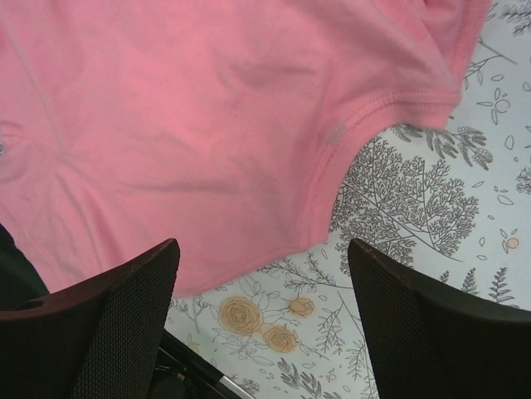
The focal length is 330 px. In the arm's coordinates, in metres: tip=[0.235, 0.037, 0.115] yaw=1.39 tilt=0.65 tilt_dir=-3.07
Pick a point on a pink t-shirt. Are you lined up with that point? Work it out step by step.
Pink t-shirt: pixel (207, 142)
Spot straight below the gripper: (290, 195)
Error right in the image ≈ -0.064 m
Error up in the image ≈ 0.039 m
Image right, in the arm's axes = (cos(yaw), sin(yaw)) = (cos(1.39), sin(1.39)) = (0.180, 0.984)
Image up, in the arm's axes = (-sin(yaw), cos(yaw)) = (-0.984, 0.180)
Move = error right × image right + error up × image up = -0.064 × (0.180, 0.984) + 0.039 × (-0.984, 0.180) = (-0.050, -0.056) m
New position = tip + move = (0.235, 0.037) + (-0.050, -0.056) = (0.185, -0.019) m
Distance to move = √((-0.050)² + (-0.056)²) = 0.075 m
Lined up (within 0.02 m)? 0.075 ≥ 0.02, so no
